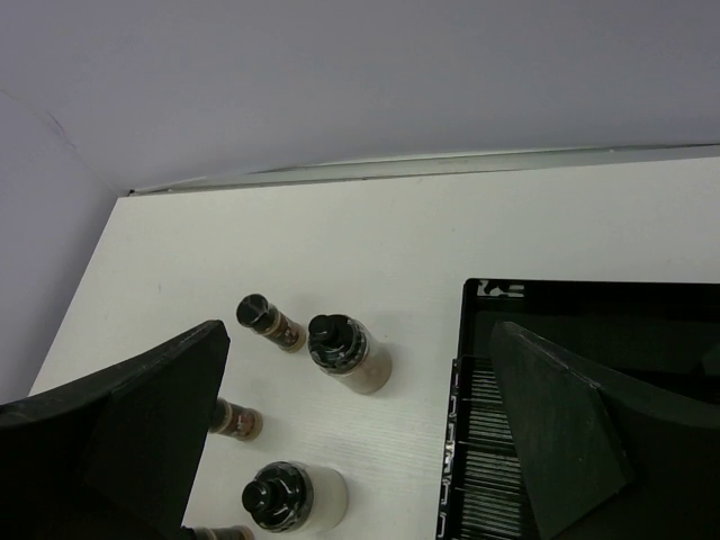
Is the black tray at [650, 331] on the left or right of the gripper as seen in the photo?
right

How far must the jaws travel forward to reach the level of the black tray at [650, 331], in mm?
168

